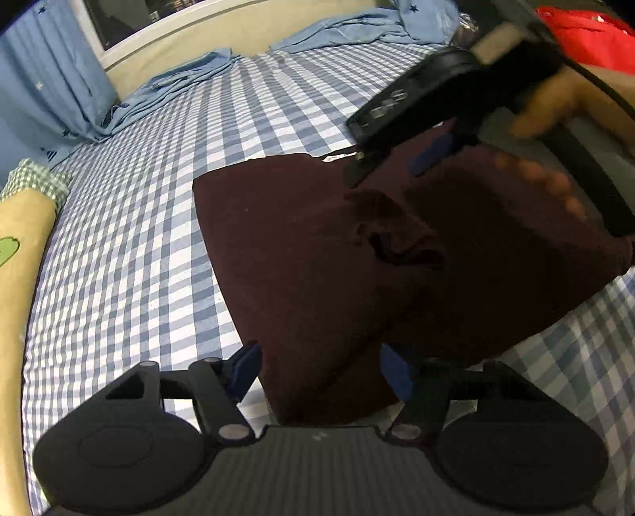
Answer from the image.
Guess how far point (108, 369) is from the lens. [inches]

10.5 in

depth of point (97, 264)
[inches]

14.8 in

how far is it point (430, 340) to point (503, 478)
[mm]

172 mm

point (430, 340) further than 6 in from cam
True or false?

true

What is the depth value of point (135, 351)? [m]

0.276 m

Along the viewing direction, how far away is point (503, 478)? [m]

0.039 m

